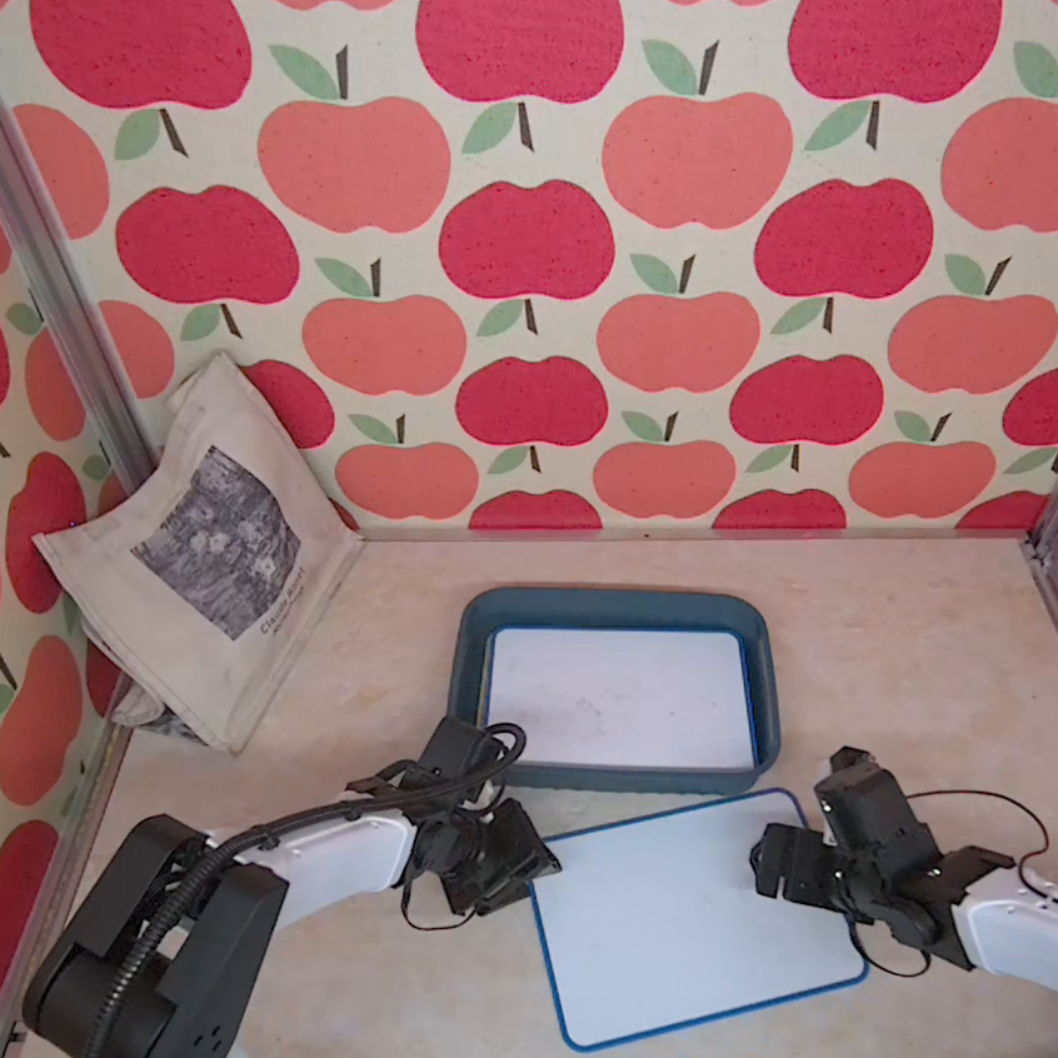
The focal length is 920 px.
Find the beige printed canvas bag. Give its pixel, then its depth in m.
(198, 594), 1.041 m
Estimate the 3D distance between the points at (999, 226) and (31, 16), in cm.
94.6
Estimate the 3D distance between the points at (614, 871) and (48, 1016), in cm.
58.2
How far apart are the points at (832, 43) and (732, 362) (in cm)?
33.4
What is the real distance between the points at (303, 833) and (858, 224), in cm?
82.5
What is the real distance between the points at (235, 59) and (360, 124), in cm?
11.9
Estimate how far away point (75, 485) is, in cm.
105.8
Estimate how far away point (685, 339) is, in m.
1.058
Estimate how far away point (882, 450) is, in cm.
117.5
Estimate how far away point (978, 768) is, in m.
1.004
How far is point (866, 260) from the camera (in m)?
0.999
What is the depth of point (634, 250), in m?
0.983
